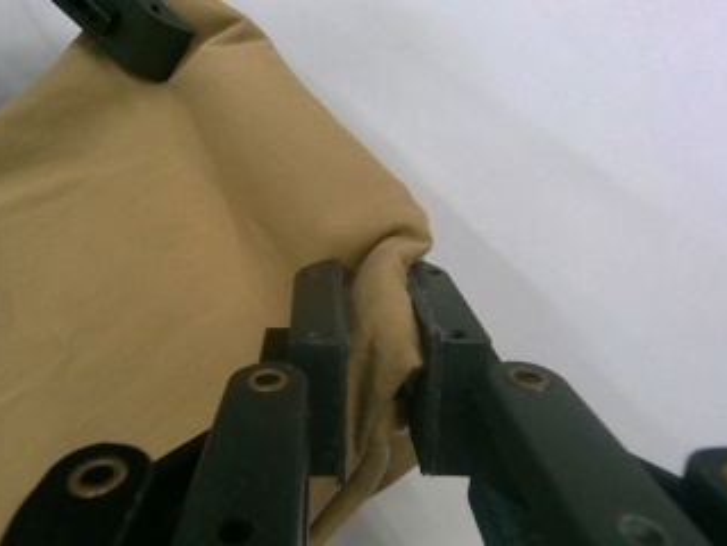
The distance from the camera to the surface at (555, 185) is 20.7cm.
Checking the surface at (516, 67) against the fabric located at (103, 262), the farther from the camera turns out to be the surface at (516, 67).
Looking through the camera, the surface at (310, 67) is about 24.3cm away.
Measured point to point, the surface at (62, 310) and the surface at (42, 237) are 3.0cm apart.
Measured from the camera, the surface at (42, 237) is 14.7cm away.
The estimated depth of the surface at (62, 310) from the camera is 13.4cm.
Seen from the camera, the surface at (155, 130) lies further off than the surface at (453, 356) by about 8.3cm.
The 3D distance between the fabric located at (103, 262) and the surface at (155, 130) comes to 4.7cm.
